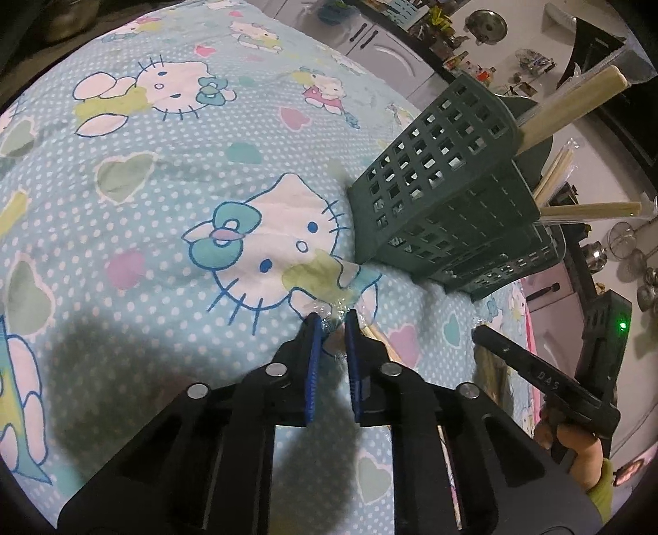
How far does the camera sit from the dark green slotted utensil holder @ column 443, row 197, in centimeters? around 10.9 cm
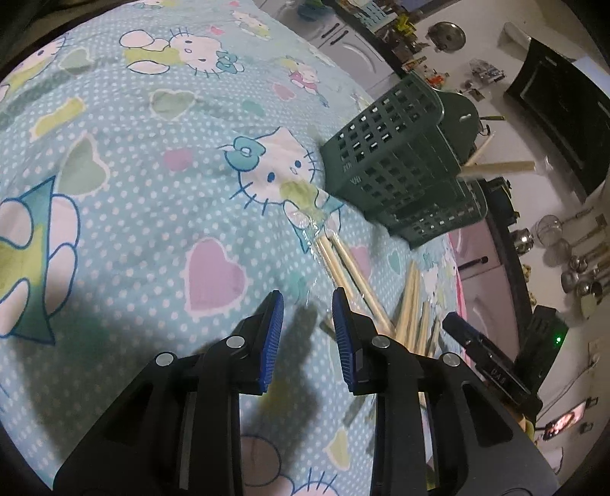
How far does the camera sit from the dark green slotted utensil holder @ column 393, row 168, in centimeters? around 17.1 cm
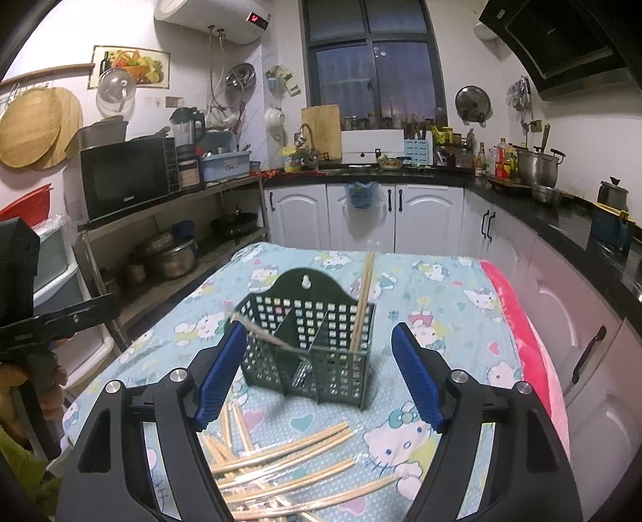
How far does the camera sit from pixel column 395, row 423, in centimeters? around 24.6 cm
